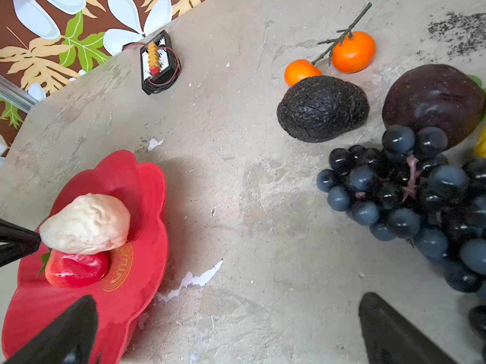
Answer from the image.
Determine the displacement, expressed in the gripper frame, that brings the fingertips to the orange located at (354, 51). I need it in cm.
Right 13.6 cm / up 5.9 cm / forward 22.5 cm

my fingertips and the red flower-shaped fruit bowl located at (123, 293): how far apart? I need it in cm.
About 25.9 cm

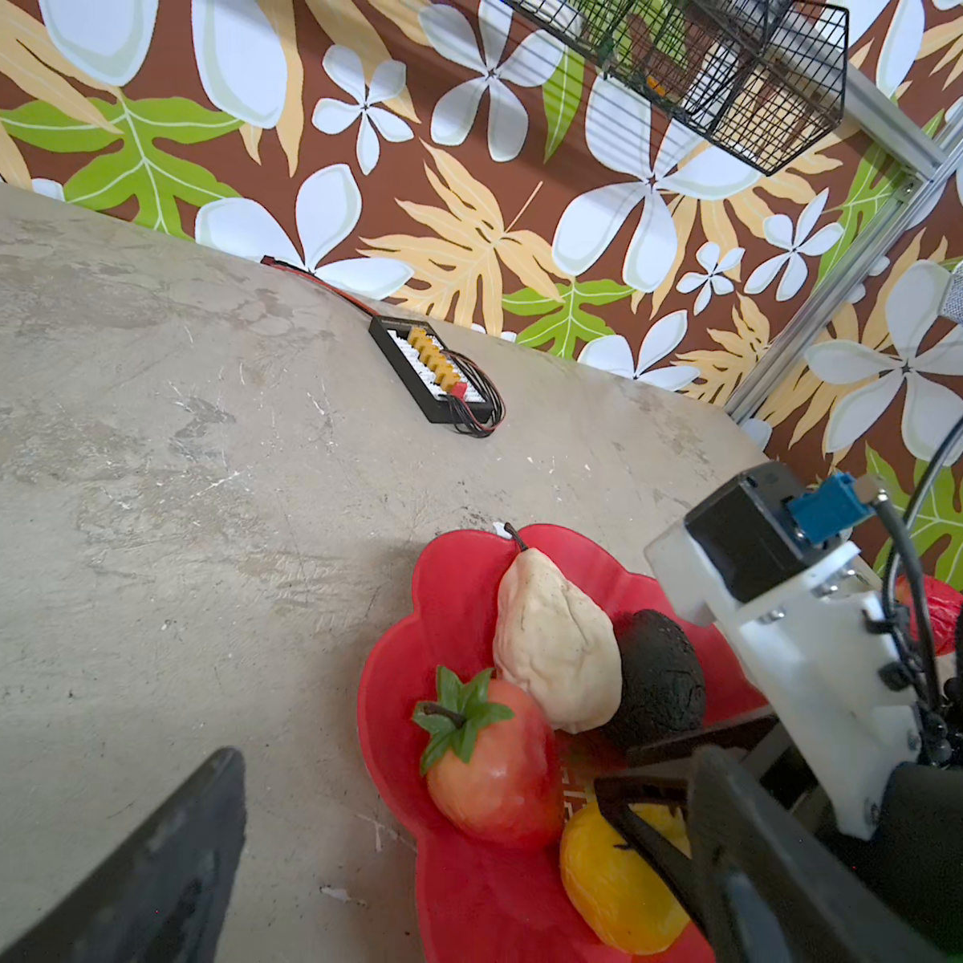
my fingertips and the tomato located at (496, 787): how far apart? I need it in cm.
About 13.5 cm

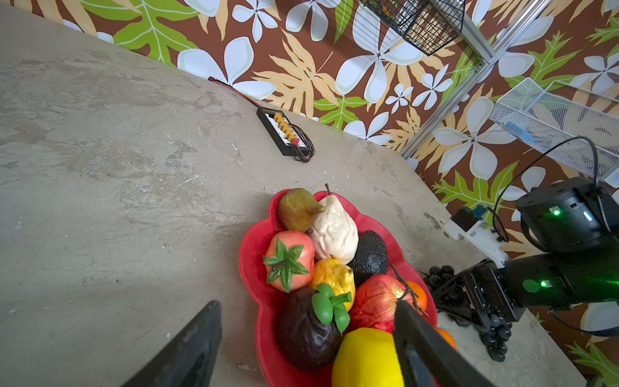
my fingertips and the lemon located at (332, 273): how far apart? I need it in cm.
About 14.6 cm

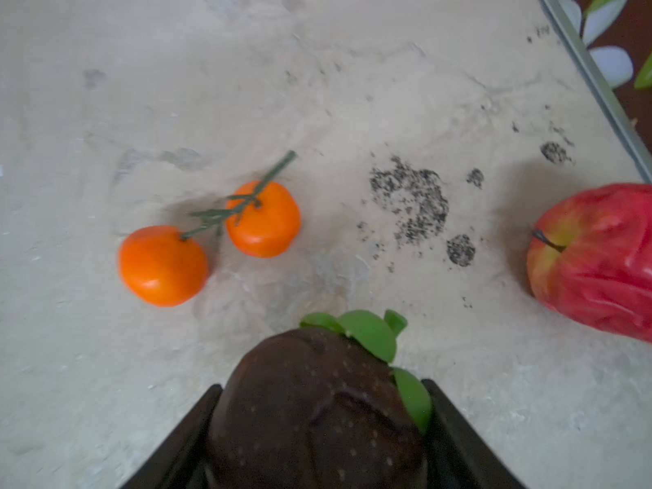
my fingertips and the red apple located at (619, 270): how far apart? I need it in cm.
About 14.0 cm

